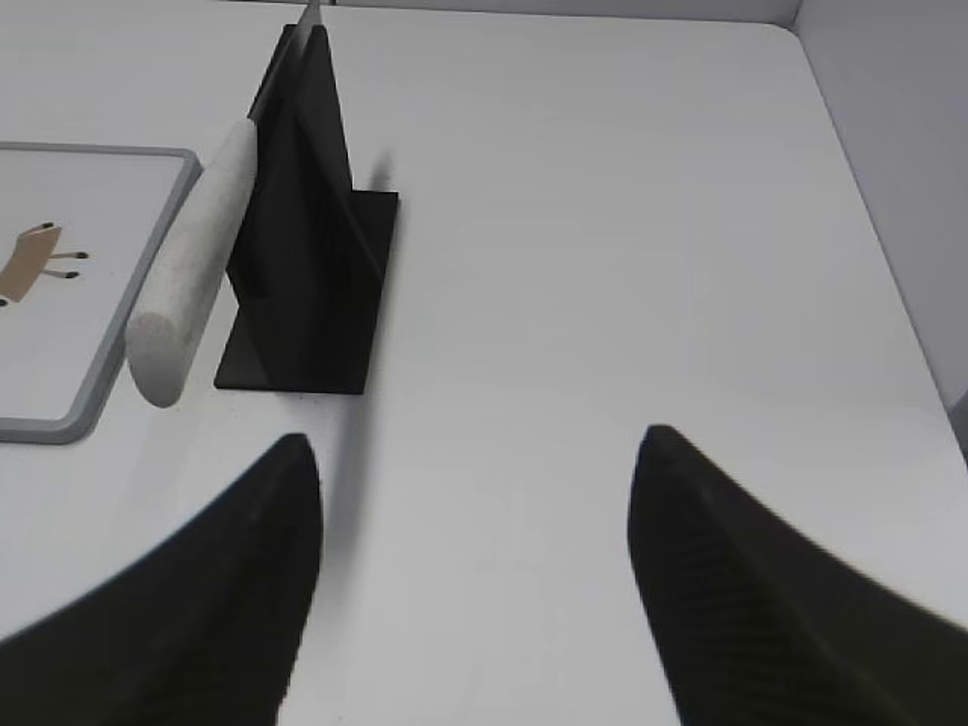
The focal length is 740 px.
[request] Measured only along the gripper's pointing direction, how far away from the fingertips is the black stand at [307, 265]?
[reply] 0.253 m
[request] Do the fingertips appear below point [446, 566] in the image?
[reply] no
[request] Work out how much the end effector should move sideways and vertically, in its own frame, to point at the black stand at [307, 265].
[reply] 0.081 m to the left, then 0.048 m down
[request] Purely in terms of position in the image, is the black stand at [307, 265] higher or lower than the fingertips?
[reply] higher
